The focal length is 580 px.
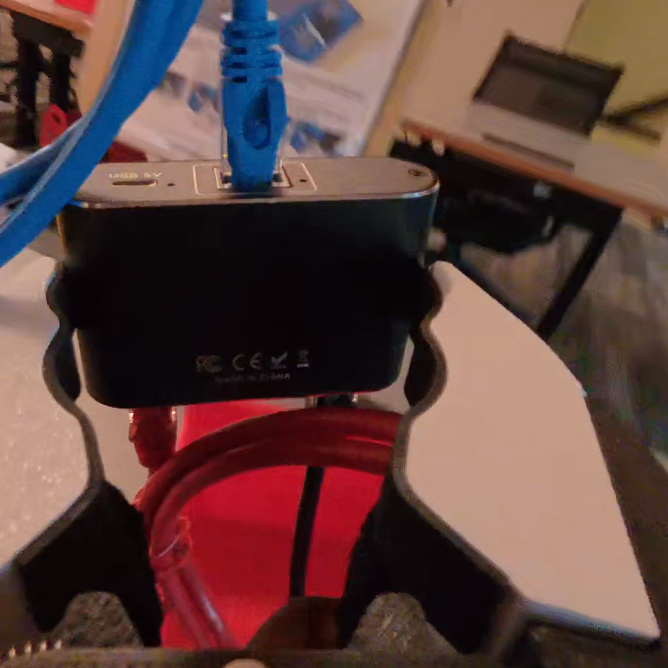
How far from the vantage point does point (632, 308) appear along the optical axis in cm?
306.2

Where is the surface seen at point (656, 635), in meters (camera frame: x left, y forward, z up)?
(-0.031, 0.067, -0.030)

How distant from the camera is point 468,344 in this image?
0.103 meters

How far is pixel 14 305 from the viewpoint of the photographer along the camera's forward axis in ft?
0.321

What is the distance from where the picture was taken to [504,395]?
0.308 feet

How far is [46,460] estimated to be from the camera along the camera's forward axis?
2.84 inches

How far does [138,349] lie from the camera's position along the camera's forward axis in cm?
11.7

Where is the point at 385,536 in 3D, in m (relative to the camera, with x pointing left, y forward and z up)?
(-0.006, 0.082, -0.027)

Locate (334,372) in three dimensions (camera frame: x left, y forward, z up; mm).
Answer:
(1, 132, -8)

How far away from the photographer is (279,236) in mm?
113

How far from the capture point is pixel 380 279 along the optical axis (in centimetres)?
12.3

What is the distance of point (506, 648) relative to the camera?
0.069 m
